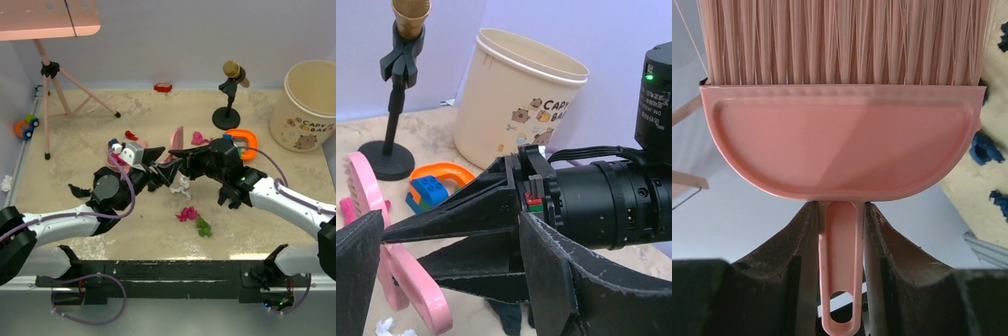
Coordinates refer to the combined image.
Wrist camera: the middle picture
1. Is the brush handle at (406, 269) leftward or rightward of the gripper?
Going by the photo, left.
